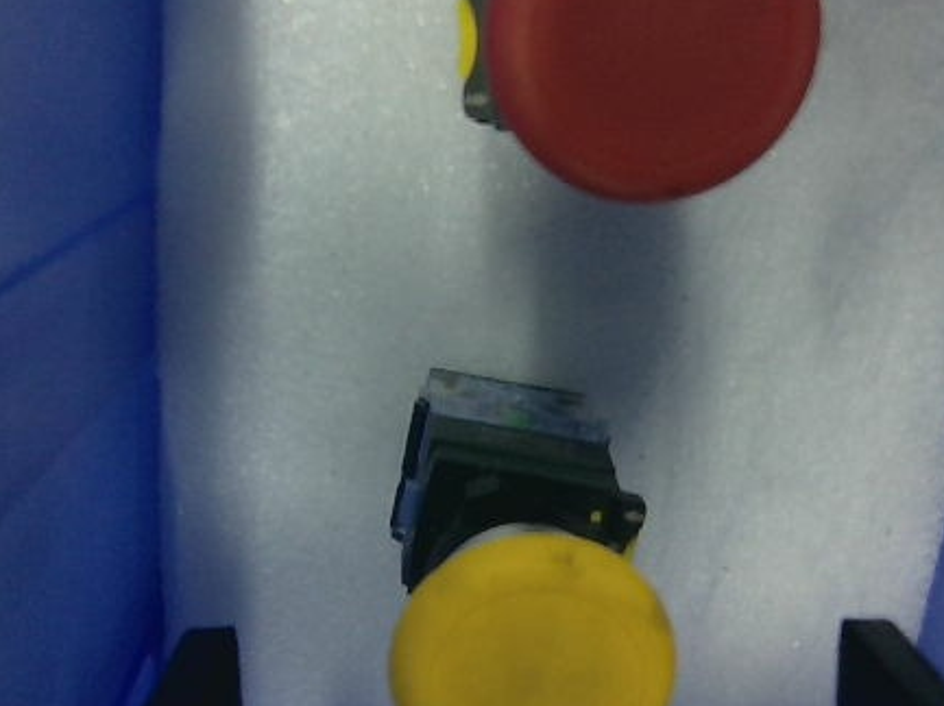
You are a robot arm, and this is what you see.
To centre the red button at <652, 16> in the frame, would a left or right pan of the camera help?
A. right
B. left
A

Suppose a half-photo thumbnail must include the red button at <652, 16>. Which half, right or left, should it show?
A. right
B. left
A

